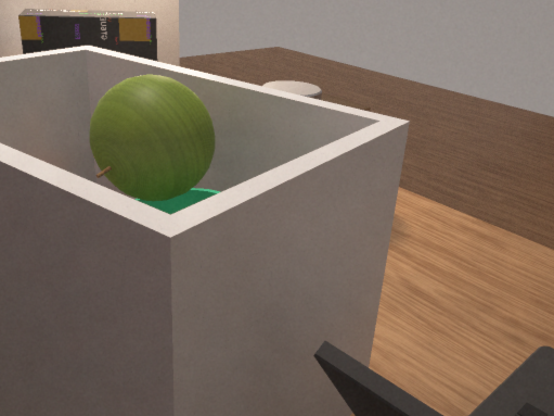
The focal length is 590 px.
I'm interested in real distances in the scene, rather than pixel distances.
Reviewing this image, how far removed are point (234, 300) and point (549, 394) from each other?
12.47 inches

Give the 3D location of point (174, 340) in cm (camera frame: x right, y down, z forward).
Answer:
(-4.0, 5.2, 22.9)

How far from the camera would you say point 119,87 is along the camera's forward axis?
1.175 feet

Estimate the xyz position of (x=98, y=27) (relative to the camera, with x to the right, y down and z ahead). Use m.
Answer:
(-0.217, -0.218, 0.720)

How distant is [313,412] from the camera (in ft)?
1.23

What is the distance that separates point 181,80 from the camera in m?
0.44

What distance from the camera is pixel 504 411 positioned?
0.43 metres

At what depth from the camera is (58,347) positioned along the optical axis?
0.29 m

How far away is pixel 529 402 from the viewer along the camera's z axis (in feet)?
1.46

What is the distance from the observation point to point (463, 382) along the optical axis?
0.48 metres

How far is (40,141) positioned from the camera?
1.594 ft

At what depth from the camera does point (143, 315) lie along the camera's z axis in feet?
0.77

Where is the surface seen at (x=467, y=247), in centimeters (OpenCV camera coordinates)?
(22.0, 4.5, 69.1)

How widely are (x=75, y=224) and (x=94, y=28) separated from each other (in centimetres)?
54.4
